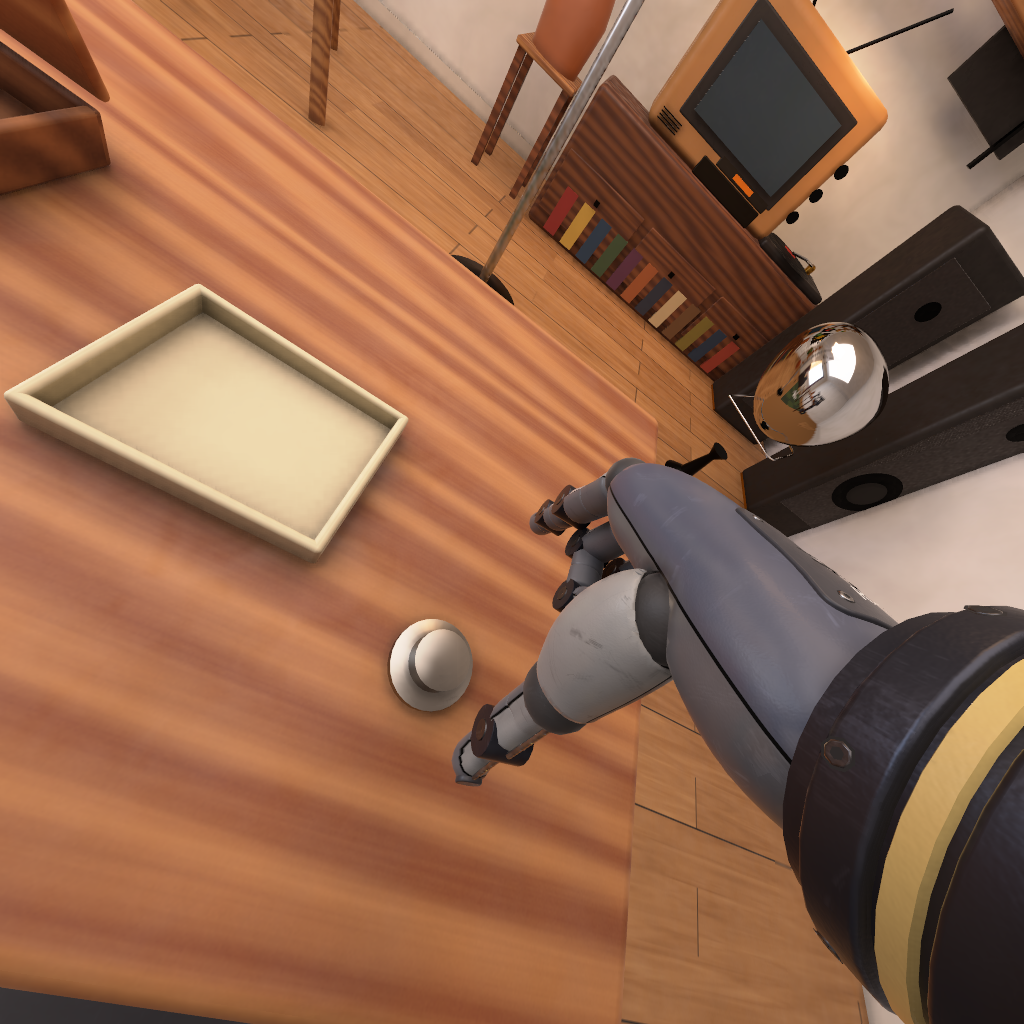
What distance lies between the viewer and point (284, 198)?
373 millimetres

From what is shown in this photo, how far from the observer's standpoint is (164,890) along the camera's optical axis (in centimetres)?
16.8

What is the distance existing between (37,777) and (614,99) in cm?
295.2

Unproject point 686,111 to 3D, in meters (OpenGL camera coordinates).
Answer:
(0.881, 2.022, -2.033)

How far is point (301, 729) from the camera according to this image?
214 millimetres

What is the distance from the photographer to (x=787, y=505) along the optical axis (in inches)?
88.60

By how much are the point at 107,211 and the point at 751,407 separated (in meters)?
3.059

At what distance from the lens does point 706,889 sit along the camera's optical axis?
1190 millimetres

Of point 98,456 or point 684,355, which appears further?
point 684,355

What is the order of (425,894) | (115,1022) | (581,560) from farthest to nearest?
(115,1022)
(425,894)
(581,560)

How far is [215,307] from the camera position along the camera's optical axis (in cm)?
27.3

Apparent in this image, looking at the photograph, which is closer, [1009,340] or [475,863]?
[475,863]

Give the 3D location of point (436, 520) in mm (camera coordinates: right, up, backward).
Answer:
(-59, -7, -312)

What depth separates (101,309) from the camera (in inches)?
9.84

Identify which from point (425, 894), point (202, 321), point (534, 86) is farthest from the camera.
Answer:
point (534, 86)

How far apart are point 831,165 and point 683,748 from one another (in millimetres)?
2852

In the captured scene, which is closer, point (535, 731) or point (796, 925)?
point (535, 731)

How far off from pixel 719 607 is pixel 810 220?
391.9cm

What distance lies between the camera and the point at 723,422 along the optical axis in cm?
277.6

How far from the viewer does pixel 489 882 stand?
0.752 feet

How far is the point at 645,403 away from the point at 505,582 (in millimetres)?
2217

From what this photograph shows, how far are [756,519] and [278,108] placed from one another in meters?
2.537

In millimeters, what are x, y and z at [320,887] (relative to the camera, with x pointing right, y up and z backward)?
(-91, -179, -192)
